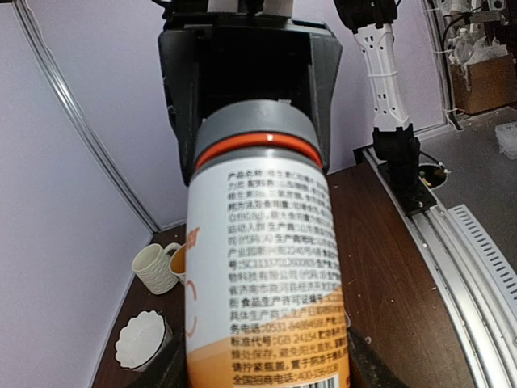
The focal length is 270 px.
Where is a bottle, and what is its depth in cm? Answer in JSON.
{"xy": [266, 323], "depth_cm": 6.2}
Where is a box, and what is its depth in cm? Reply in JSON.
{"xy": [489, 88], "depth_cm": 56.8}
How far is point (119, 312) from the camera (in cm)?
60.0
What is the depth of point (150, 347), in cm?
45.9
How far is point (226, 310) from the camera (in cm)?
6.4
